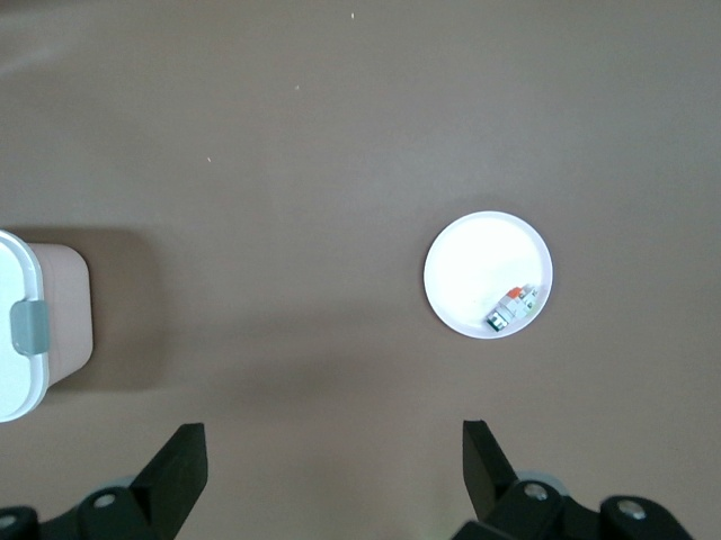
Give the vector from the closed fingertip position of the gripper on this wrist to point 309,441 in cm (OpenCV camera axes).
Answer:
(-7.3, 20.5, 51.4)

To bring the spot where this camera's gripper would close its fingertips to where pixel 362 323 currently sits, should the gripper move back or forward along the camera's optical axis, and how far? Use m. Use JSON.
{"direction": "forward", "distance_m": 0.496}

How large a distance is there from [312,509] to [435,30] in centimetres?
74.9

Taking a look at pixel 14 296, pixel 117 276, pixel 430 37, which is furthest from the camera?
pixel 117 276

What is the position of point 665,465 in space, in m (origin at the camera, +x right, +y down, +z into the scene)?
(0.463, 0.297, 0.661)

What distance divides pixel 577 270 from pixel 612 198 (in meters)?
0.115

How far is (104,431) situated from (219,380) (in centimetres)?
20.8

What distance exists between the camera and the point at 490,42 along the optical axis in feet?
2.030

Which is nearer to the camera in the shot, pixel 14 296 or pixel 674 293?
pixel 14 296

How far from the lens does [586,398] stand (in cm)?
65.7

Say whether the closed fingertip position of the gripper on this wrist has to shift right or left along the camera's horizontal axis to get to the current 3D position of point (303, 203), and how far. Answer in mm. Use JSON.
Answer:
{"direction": "left", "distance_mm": 77}

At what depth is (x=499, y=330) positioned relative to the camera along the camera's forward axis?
24.73 inches

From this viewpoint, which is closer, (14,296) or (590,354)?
(14,296)

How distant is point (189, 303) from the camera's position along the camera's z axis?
66.7 centimetres

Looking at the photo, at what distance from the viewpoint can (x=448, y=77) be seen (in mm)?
625

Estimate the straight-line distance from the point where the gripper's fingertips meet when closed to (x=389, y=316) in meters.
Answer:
0.496

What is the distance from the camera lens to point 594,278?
64.1 cm

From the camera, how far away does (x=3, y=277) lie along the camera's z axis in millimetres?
514

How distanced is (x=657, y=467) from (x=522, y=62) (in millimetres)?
642

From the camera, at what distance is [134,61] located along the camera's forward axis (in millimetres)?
639

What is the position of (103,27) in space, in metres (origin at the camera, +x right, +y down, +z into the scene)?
(-0.383, -0.361, 0.637)

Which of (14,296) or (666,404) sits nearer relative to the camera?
(14,296)

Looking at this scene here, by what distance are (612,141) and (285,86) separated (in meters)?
0.480

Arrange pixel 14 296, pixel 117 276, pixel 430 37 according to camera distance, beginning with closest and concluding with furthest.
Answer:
pixel 14 296, pixel 430 37, pixel 117 276

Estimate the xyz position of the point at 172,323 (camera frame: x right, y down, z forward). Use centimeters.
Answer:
(-29.3, 8.0, 67.0)

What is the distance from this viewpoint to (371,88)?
630 mm

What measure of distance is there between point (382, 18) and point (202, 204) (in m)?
0.377
